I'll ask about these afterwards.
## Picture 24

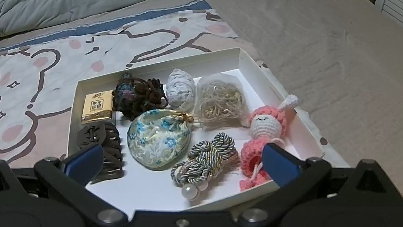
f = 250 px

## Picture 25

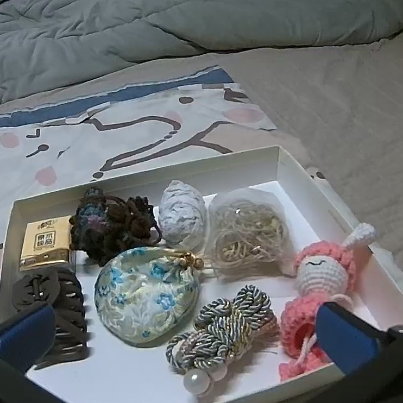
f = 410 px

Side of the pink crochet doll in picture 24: right.
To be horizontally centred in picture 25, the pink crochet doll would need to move left.
